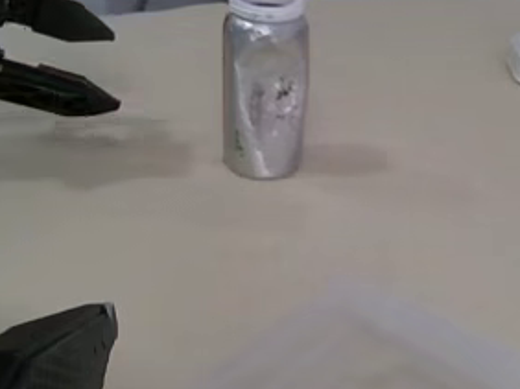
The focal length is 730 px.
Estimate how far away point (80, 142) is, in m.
0.491
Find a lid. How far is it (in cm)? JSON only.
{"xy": [257, 4], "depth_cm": 40.2}
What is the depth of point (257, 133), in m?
0.445
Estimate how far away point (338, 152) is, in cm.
50.3
